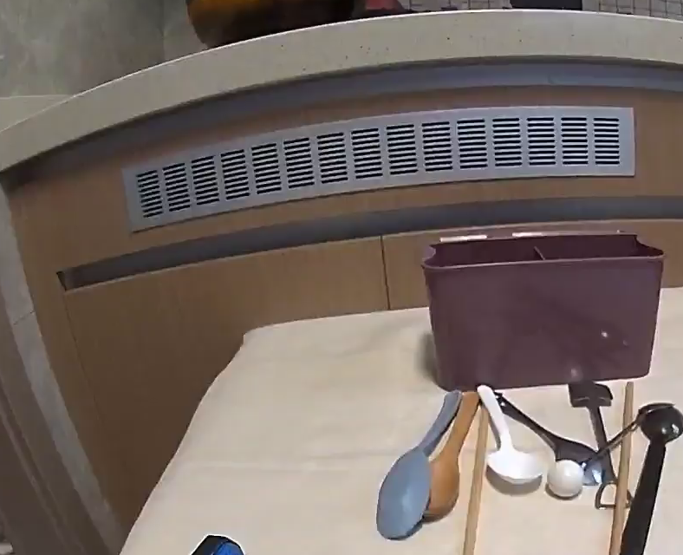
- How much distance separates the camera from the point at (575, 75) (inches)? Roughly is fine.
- Depth: 20 inches.
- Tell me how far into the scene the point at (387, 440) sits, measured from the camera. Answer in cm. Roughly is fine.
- About 35 centimeters from the camera.
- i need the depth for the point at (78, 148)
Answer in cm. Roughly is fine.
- 59 centimeters or so.
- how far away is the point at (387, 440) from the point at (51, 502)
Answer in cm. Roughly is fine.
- Close to 54 centimeters.
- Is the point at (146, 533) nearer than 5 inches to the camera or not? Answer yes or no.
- no
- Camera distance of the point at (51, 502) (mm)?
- The camera is 611 millimeters from the point at (51, 502).
